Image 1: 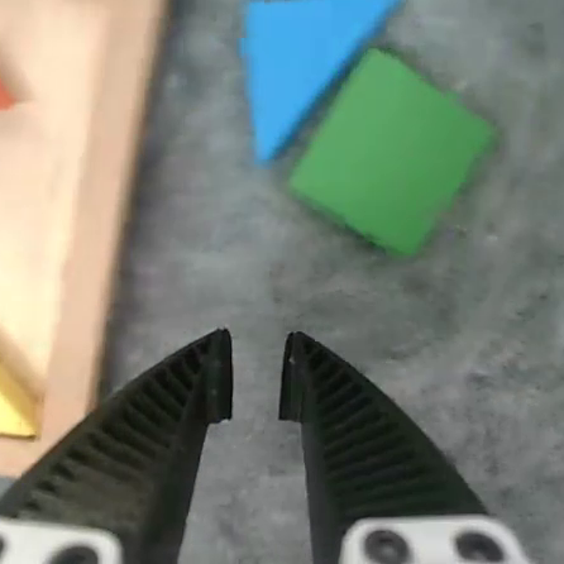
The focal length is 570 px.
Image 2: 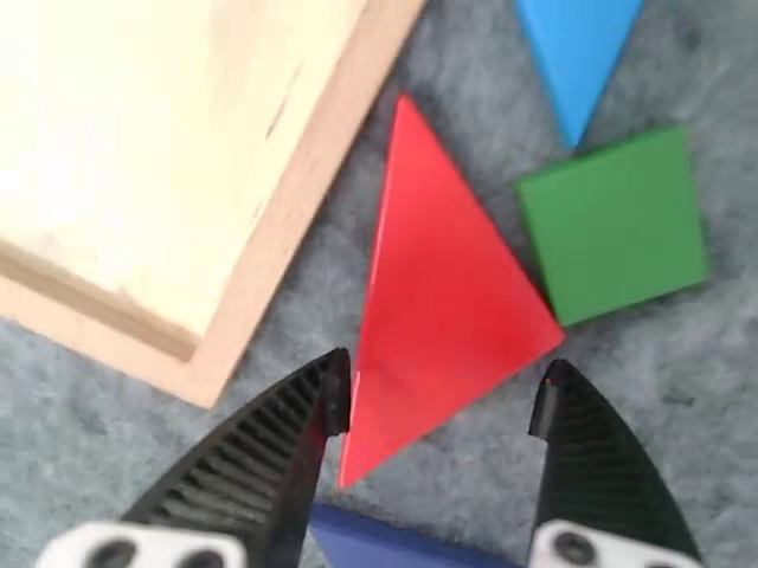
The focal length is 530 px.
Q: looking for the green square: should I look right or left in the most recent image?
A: Right.
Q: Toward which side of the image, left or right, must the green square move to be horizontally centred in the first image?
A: Left.
